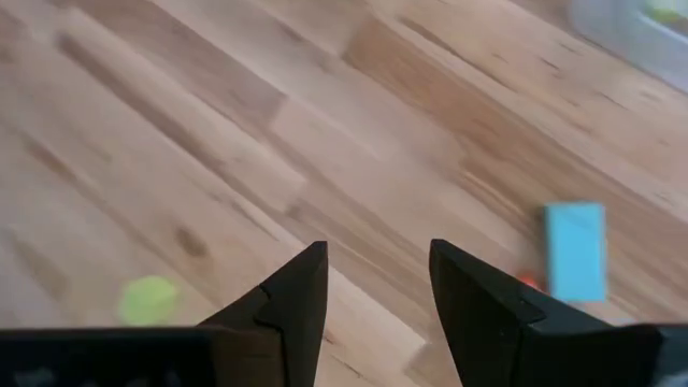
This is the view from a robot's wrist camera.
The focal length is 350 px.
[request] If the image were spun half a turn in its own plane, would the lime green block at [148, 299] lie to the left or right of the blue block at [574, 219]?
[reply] right
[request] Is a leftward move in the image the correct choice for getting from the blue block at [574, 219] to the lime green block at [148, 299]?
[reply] yes
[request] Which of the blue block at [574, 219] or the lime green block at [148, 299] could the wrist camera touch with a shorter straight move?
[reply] the blue block
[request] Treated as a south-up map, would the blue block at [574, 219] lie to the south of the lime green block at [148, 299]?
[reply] yes
